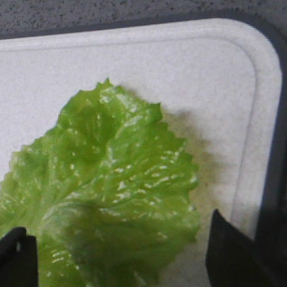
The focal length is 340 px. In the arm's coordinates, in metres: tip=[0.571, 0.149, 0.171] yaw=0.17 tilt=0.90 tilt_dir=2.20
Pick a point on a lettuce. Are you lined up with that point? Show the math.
Lettuce: at (101, 198)
Going straight down, the gripper lands at: (149, 257)
Error right in the picture ≈ -0.015 m
Error up in the picture ≈ 0.024 m
Picture right, in the arm's axes = (cos(yaw), sin(yaw)) = (cos(0.17), sin(0.17)) = (0.986, 0.169)
Picture up, in the arm's axes = (-sin(yaw), cos(yaw)) = (-0.169, 0.986)
Move = error right × picture right + error up × picture up = -0.015 × (0.986, 0.169) + 0.024 × (-0.169, 0.986) = (-0.019, 0.021) m
Target = tip + move = (0.571, 0.149) + (-0.019, 0.021) = (0.552, 0.170) m
Length of the move = √((-0.019)² + 0.021²) = 0.028 m
Lined up (within 0.02 m)? 0.028 ≥ 0.02, so no
